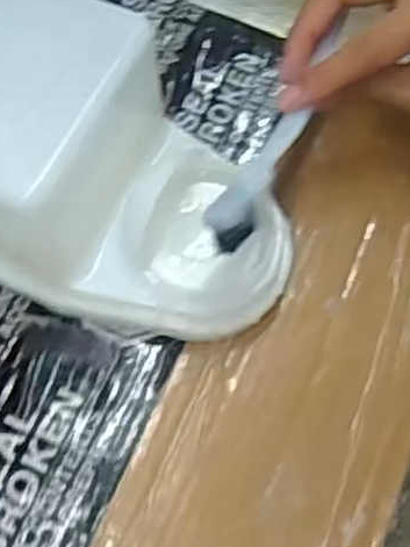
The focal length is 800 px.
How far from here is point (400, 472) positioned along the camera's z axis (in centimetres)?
36.0

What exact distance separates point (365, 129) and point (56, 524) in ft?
0.78

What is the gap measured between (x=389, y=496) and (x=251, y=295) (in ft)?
0.33

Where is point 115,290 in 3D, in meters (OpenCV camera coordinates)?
(-0.038, 0.007, 0.347)

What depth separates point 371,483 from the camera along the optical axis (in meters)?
0.36

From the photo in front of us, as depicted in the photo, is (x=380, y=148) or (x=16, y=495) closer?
(x=16, y=495)

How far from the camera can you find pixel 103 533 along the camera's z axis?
34.3 cm

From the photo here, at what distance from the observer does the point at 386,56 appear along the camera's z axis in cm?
33.4

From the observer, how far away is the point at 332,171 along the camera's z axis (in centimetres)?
41.1

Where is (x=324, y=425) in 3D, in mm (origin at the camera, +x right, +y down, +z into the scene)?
(52, 64, 362)

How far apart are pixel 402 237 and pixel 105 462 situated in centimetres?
17.7

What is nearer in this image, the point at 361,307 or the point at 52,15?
the point at 52,15

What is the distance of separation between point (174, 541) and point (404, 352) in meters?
0.13

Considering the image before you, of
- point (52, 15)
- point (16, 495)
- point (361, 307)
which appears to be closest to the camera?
point (52, 15)

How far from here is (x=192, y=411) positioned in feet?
1.17

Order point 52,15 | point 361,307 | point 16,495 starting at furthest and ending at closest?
point 361,307
point 16,495
point 52,15

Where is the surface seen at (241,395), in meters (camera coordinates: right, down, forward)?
(0.016, 0.052, 0.361)

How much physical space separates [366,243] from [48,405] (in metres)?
0.17

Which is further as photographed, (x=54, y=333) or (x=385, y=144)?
(x=385, y=144)

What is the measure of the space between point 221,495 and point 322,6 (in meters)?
0.22

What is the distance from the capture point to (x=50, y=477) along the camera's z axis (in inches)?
13.72

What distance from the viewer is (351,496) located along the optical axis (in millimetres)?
354

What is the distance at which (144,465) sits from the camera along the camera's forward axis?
351 millimetres
